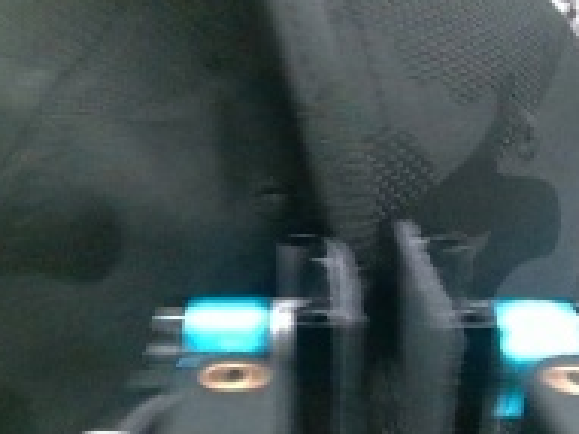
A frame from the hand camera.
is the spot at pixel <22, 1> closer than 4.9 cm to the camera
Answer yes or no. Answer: No.
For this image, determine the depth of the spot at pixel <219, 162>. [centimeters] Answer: 9.9
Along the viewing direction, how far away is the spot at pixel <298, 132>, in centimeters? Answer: 9.3
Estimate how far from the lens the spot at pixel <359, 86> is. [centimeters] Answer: 9.5
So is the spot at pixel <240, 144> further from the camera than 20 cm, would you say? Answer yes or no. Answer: No.
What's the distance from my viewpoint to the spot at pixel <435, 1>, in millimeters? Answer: 102
